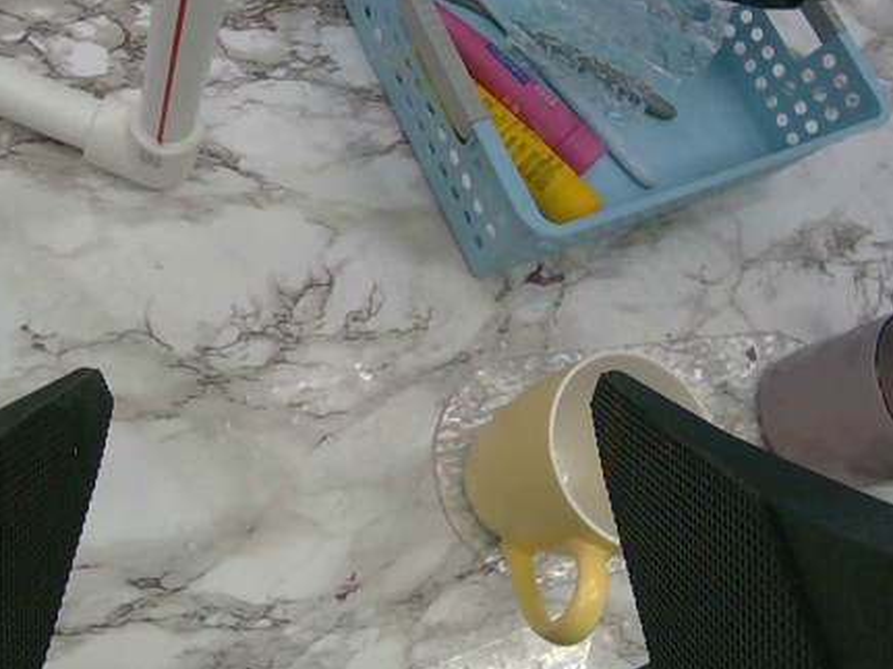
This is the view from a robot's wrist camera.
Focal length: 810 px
[request] I need the yellow soft tube located at (556, 185) at the purple mug. Do I move it left or right in the picture?
[reply] right
[request] To avoid the pink soft tube located at (500, 75), does the gripper go right or left?
[reply] left
[request] Tell me whether the purple mug needs to go down or up in the image to reach the pink soft tube located at (500, 75).
[reply] up
[request] quick one: in the image, would the pink soft tube located at (500, 75) go down or up to get to the yellow soft tube located at (556, 185)?
[reply] down
[request] Does pushing the gripper 30 cm ahead make its fingertips undershoot the purple mug? Answer yes or no.
[reply] no
